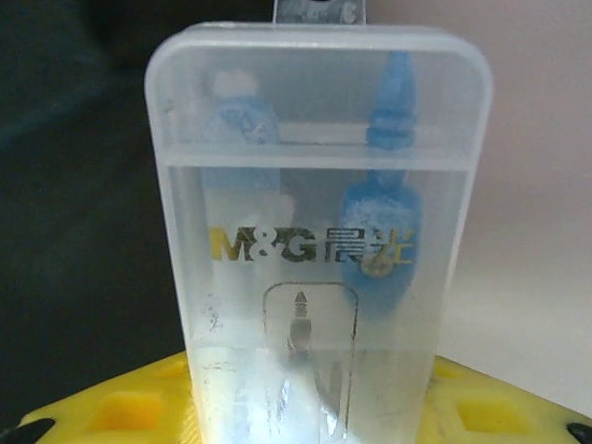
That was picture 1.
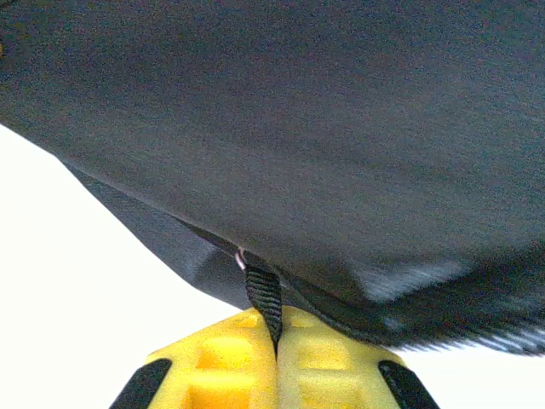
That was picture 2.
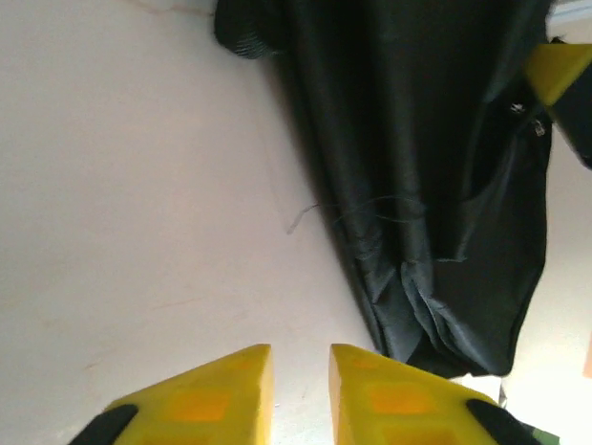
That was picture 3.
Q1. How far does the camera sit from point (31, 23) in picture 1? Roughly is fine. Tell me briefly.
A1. Depth: 0.18 metres.

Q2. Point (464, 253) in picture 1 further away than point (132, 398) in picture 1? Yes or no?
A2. yes

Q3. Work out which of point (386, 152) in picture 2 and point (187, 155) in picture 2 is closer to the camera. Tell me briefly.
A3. Looks like point (386, 152) in picture 2.

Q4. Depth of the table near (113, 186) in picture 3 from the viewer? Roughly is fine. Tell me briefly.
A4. The camera is 0.13 metres from the table near (113, 186) in picture 3.

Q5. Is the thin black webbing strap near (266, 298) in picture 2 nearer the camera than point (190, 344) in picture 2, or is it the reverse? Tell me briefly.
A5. Point (190, 344) in picture 2 is closer to the camera.

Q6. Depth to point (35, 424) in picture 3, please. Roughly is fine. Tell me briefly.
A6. Close to 0.12 metres.

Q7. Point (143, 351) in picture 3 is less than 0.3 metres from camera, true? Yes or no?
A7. yes

